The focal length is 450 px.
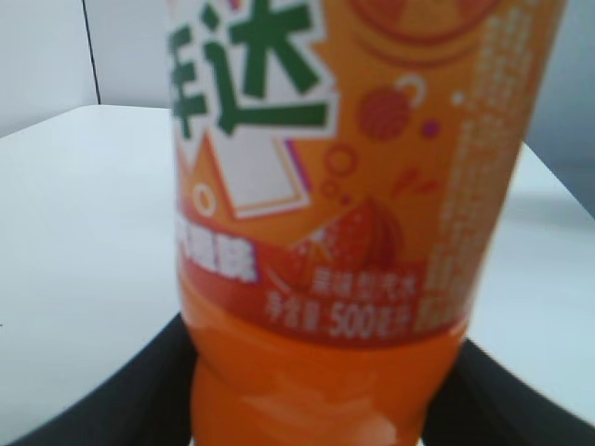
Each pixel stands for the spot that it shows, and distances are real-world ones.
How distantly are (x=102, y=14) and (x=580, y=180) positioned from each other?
622mm

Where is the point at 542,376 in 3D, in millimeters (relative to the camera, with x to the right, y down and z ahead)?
(103, 71, 195)

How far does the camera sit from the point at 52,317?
0.219 m

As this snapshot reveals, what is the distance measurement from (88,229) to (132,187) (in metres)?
0.069

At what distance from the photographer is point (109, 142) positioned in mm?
442

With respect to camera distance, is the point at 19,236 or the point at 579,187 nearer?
the point at 19,236

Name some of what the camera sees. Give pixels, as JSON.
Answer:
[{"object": "label", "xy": [352, 185]}]

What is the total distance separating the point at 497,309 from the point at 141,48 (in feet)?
1.759

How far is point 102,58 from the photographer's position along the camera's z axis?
1.956 feet

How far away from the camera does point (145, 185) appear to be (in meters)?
0.363

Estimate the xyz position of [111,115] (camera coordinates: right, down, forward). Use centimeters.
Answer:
(-21.4, -10.7, 52.0)

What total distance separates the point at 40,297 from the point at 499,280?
24.5 cm

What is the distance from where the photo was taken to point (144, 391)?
6.7cm

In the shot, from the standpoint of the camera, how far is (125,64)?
60.0 cm

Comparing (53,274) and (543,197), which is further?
(543,197)

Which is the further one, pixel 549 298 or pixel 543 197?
pixel 543 197

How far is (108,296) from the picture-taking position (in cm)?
23.6

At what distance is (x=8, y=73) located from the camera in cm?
48.5
